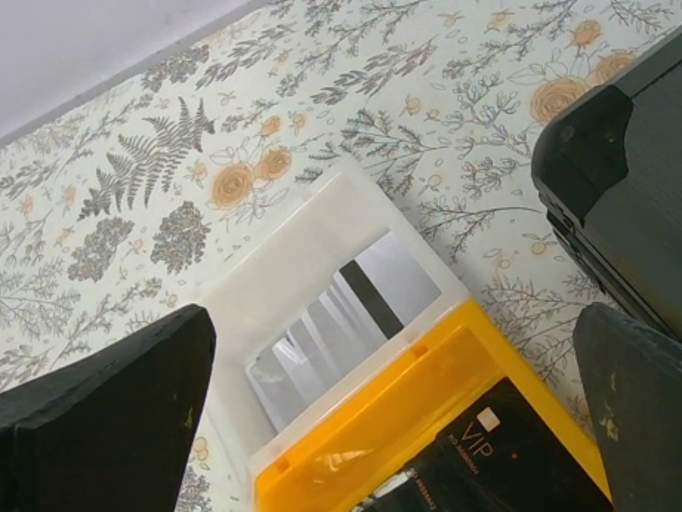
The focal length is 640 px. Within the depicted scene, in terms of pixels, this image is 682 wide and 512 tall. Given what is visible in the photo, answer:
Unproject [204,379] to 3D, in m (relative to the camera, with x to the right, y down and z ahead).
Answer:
(-0.030, 0.028, 0.147)

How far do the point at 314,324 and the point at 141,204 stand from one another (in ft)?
0.756

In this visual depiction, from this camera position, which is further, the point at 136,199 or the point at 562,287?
the point at 136,199

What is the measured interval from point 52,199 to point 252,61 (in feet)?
0.775

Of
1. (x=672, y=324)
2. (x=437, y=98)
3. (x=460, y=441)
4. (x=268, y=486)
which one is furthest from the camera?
(x=437, y=98)

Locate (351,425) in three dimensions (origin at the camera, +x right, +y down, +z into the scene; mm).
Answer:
(6, 82, 315)

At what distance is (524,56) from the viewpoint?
0.432m

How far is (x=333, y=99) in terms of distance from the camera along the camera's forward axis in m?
0.504

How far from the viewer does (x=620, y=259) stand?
0.250m

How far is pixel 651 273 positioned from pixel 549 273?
5.10 inches

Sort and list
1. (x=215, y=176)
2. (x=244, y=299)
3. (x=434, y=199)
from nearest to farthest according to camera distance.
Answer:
(x=244, y=299) → (x=434, y=199) → (x=215, y=176)

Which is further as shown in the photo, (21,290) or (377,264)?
(21,290)

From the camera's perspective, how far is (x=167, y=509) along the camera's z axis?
12.6 centimetres

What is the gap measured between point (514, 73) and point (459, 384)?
0.221 meters

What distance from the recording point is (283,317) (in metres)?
0.425

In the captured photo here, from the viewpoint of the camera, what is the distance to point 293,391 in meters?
0.412

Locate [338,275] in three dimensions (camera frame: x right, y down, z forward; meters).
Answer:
(-0.001, 0.013, 0.420)

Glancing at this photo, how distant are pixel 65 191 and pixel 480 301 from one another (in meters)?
0.430

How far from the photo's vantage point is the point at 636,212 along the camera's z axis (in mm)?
247

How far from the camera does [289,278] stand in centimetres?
40.7

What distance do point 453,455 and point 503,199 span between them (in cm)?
16.0

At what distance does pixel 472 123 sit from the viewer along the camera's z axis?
432mm

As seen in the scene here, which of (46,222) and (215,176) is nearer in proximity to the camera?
(215,176)
